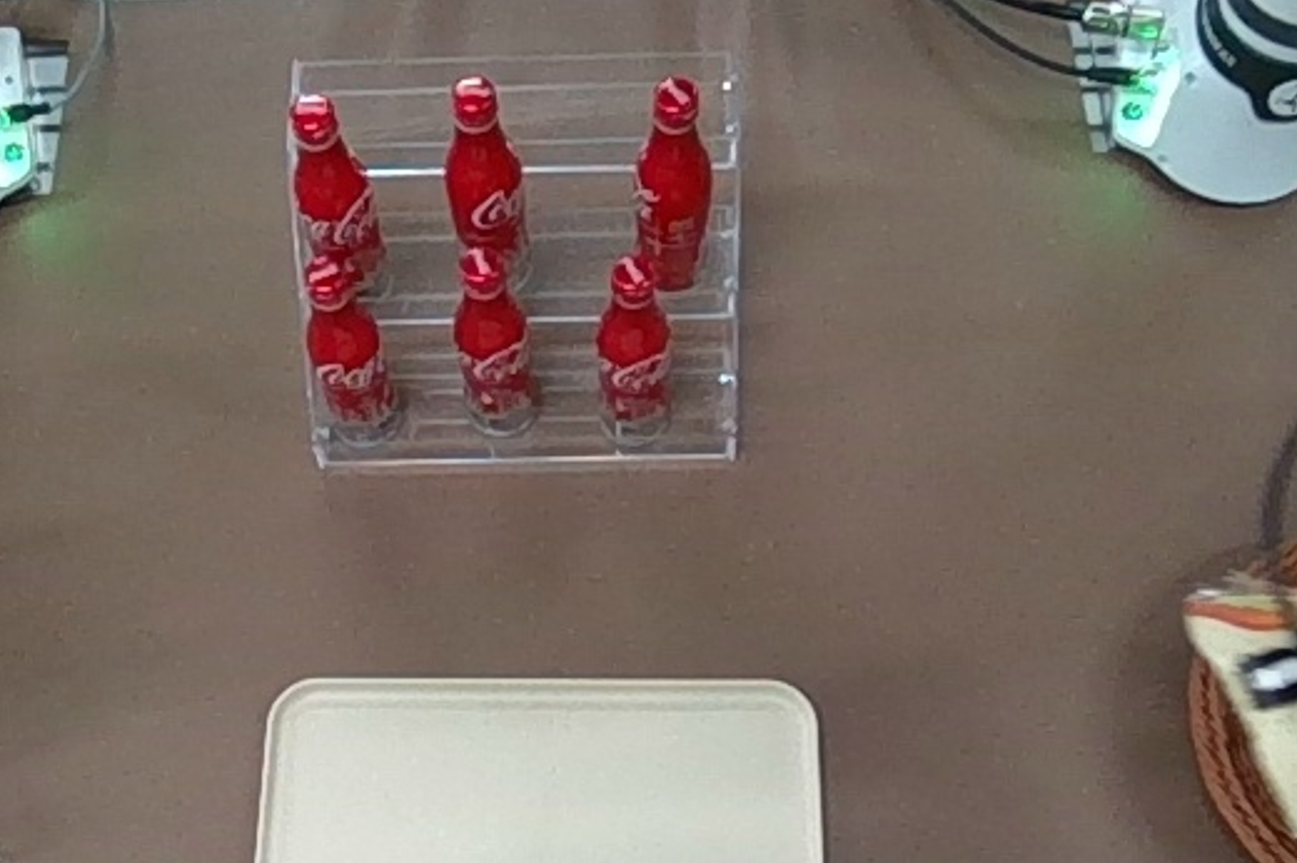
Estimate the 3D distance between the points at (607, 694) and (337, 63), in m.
0.592
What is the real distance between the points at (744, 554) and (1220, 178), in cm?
47.0
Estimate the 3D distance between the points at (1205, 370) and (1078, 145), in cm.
21.6
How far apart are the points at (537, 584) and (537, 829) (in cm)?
17.9
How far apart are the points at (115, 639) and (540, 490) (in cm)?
31.9
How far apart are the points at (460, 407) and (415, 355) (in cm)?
5.9
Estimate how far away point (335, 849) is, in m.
1.089
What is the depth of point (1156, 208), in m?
1.251
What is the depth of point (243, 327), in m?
1.252
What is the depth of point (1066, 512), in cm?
116.3
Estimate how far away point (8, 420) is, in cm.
123.2
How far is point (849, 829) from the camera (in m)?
1.080
